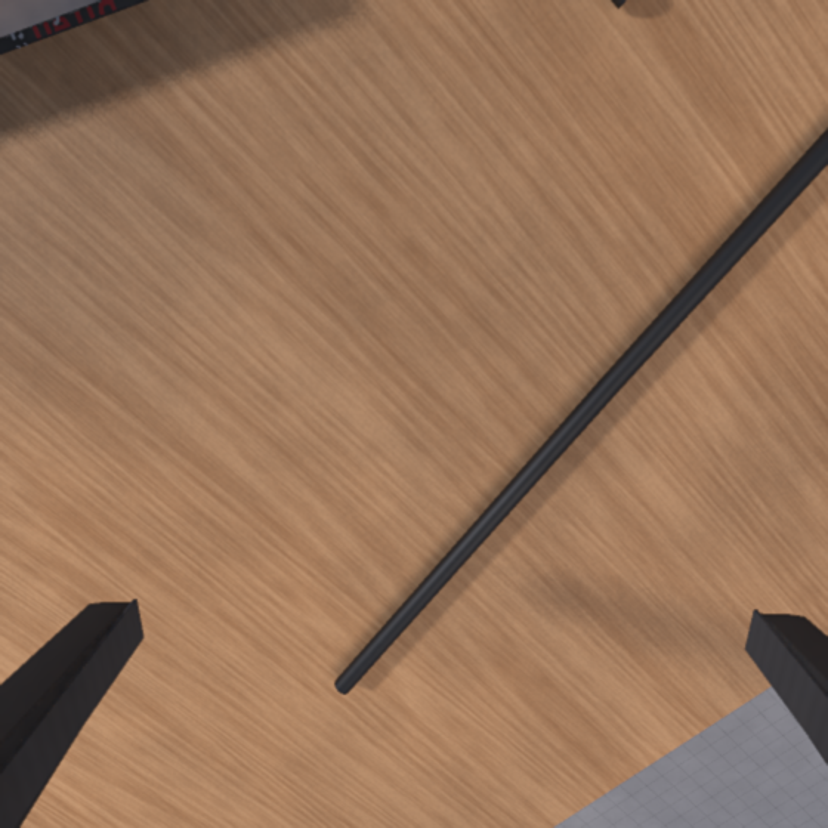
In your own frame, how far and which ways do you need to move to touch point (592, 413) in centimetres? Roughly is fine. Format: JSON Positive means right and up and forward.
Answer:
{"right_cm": 3, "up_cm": 2, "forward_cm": 4}
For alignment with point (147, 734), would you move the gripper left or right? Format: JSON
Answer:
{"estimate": "left"}
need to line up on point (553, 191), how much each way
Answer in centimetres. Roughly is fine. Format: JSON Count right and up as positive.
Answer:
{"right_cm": 2, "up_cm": 6}
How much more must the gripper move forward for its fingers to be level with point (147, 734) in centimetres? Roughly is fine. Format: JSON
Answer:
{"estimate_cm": 4}
